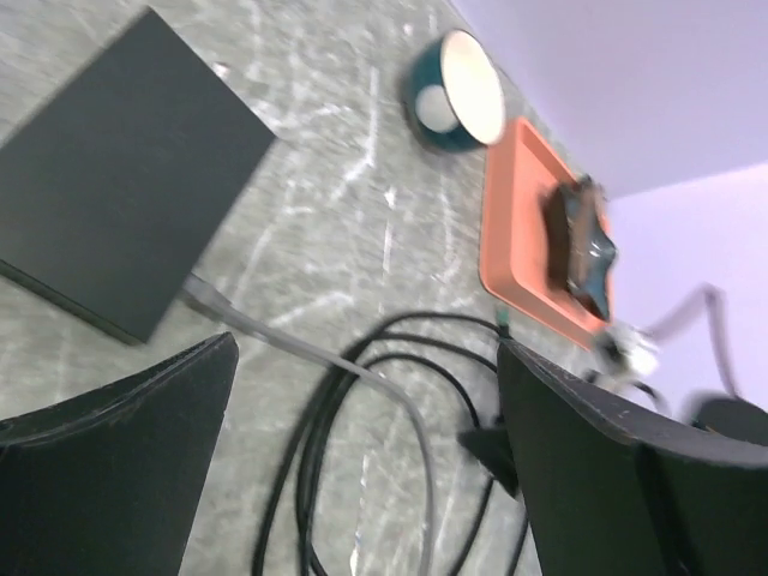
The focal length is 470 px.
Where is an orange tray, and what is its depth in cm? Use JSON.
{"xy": [510, 197], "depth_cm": 54.4}
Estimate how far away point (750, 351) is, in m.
0.733
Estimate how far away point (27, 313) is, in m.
0.220
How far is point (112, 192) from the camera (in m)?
0.232
